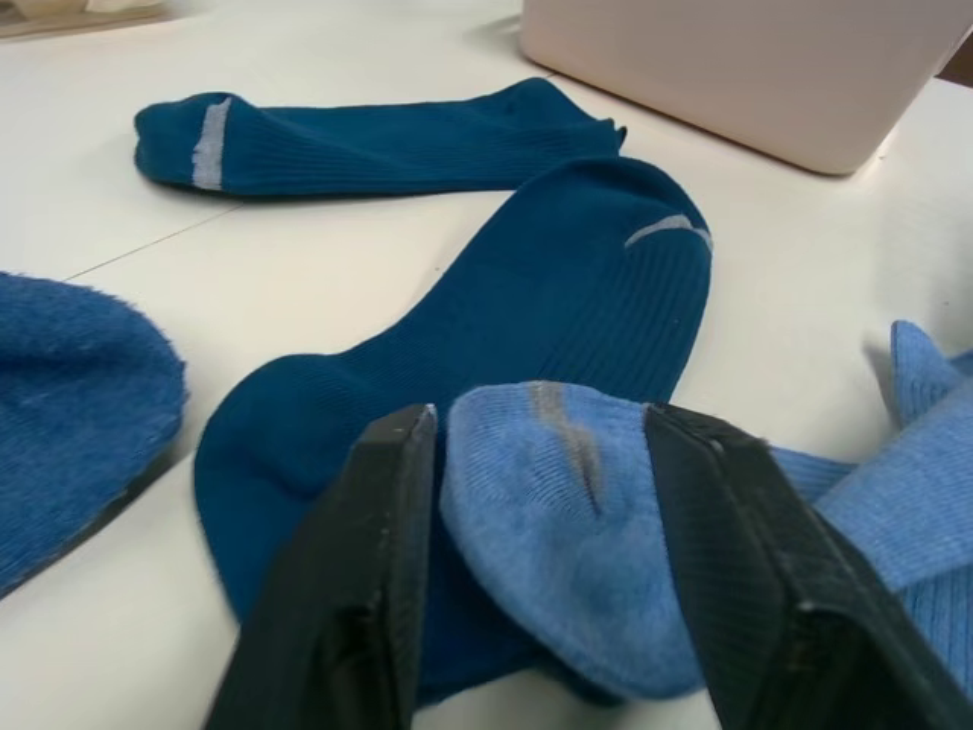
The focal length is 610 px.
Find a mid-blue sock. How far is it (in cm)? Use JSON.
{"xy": [207, 140], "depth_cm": 21.3}
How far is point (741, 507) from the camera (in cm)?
6.6
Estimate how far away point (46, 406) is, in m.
0.124
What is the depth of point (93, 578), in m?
0.112
